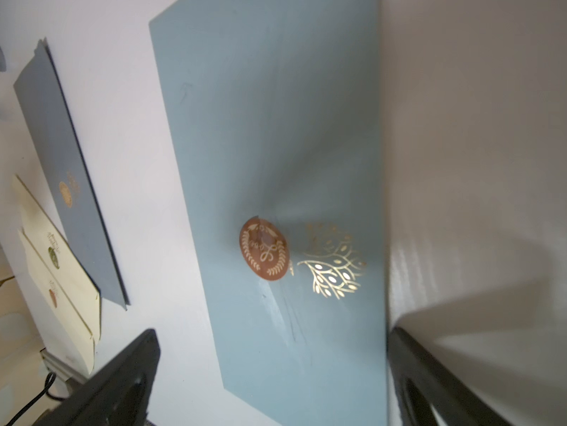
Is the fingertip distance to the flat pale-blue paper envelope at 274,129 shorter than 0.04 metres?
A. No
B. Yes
A
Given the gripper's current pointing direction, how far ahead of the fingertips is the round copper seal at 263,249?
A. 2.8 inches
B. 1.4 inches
B
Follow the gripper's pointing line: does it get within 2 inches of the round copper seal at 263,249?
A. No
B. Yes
B
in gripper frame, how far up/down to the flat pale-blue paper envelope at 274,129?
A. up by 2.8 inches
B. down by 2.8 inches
A
